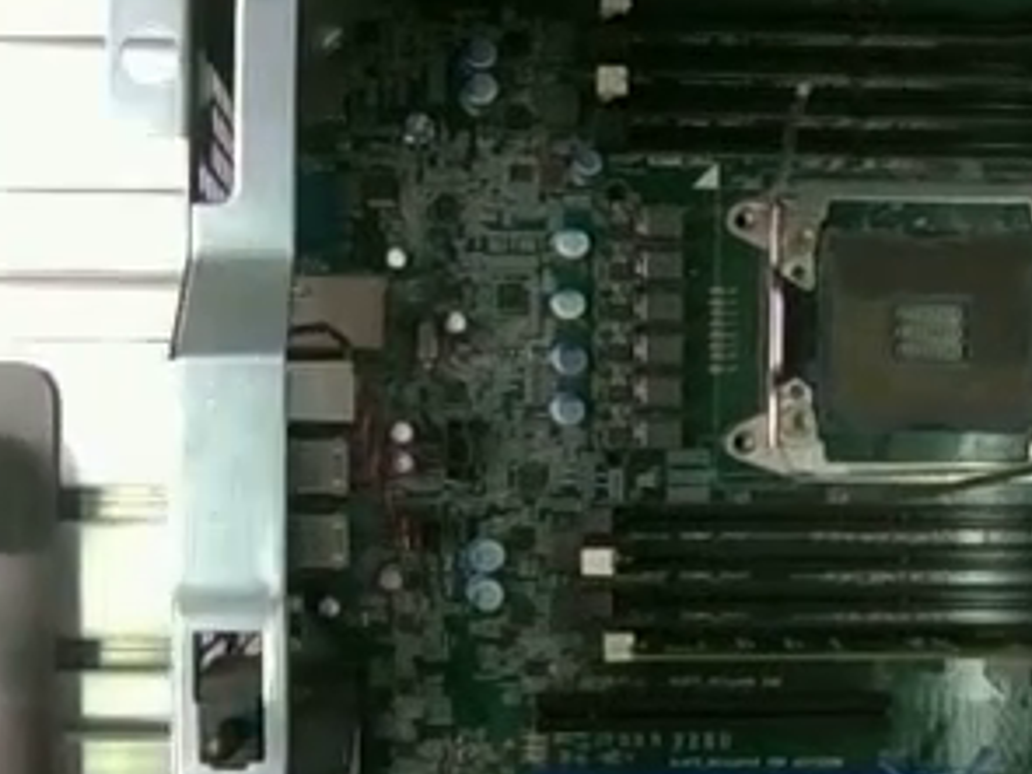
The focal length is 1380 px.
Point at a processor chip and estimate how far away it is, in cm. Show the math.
Position in the image: (932, 316)
Edge pixels: (929, 431), (934, 235)
Apparent span = √((934 − 929)² + (431 − 235)²) = 196 px
True span ≈ 5.0 cm
Depth = focal length × true span / apparent span = 1380 × 5.0 / 196 = 35.2 cm
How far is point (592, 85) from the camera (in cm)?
34.5
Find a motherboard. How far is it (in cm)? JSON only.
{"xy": [879, 474], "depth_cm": 34.9}
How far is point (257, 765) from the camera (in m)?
0.198
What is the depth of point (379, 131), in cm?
34.6
